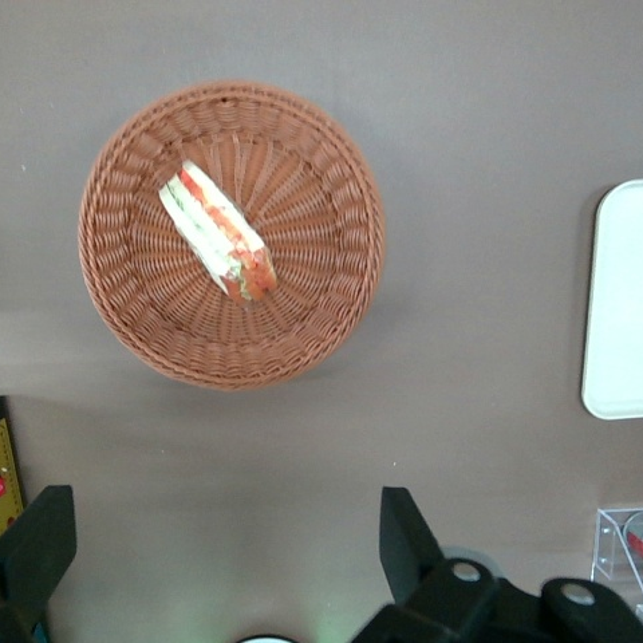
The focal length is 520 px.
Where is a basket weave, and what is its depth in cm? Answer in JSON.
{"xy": [280, 157], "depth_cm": 52.1}
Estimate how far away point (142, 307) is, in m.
0.545
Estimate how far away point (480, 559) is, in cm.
65.2
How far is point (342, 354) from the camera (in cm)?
58.5
